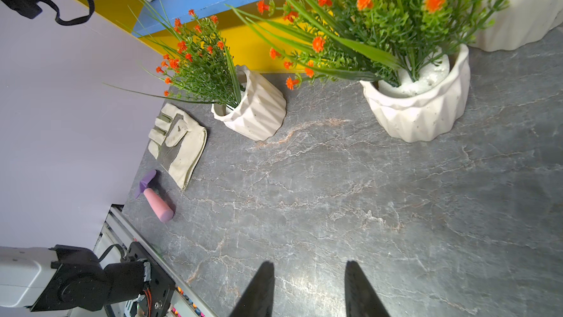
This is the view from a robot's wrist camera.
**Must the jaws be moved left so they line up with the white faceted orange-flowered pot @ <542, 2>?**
Nope

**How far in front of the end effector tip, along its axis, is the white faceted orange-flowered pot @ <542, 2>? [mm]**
Roughly 137 millimetres.

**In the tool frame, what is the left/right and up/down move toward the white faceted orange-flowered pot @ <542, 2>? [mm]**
183 millimetres right, then 112 millimetres up.

